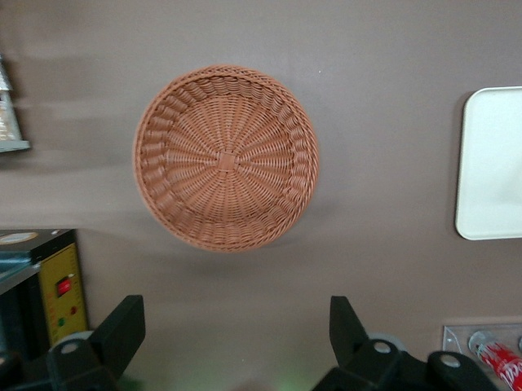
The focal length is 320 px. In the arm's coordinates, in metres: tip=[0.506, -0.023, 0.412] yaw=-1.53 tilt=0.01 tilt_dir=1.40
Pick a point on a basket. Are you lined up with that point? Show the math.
Basket: at (227, 160)
Going straight down, the gripper lands at: (256, 192)
Offset right in the image ~ -0.050 m
Offset up in the image ~ 0.055 m
Image right, in the arm's axes = (cos(yaw), sin(yaw)) = (cos(-1.53), sin(-1.53)) = (0.041, -0.999)
Image up, in the arm's axes = (-sin(yaw), cos(yaw)) = (0.999, 0.041)
Move = offset right * image right + offset up * image up = -0.050 * (0.041, -0.999) + 0.055 * (0.999, 0.041) = (0.053, 0.052) m
New position = tip + move = (0.506, -0.023) + (0.053, 0.052) = (0.559, 0.029) m
Distance to move = sqrt(0.053**2 + 0.052**2) = 0.074 m
Lined up (within 0.02 m)? 0.074 >= 0.02, so no
